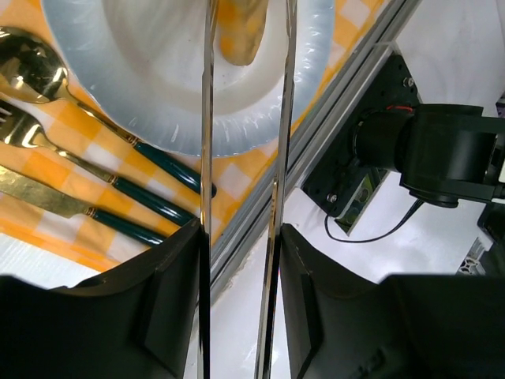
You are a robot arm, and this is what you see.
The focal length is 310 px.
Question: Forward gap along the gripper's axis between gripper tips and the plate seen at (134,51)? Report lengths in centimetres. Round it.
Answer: 12 cm

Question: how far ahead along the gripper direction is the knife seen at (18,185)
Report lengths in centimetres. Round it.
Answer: 5 cm

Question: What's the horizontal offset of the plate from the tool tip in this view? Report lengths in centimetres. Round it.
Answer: 7 cm to the left

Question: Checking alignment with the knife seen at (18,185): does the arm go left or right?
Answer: left

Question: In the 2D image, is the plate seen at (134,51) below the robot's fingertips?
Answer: no

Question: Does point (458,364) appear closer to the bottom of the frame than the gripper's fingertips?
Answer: yes

